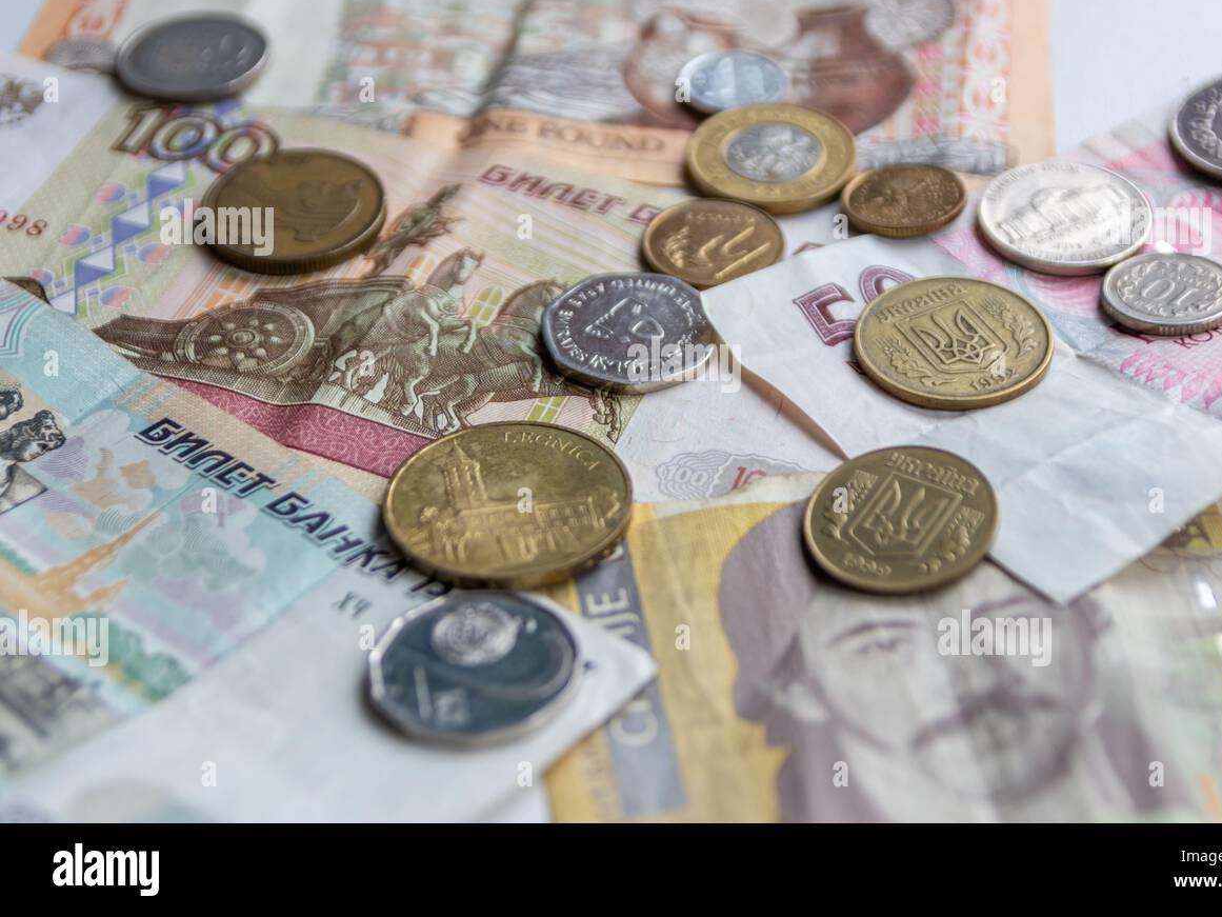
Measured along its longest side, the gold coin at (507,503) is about 0.028 m.
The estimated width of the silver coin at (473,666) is 0.021 m.
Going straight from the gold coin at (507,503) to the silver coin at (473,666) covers 0.024 m.
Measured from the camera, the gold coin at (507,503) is 0.217 m away.
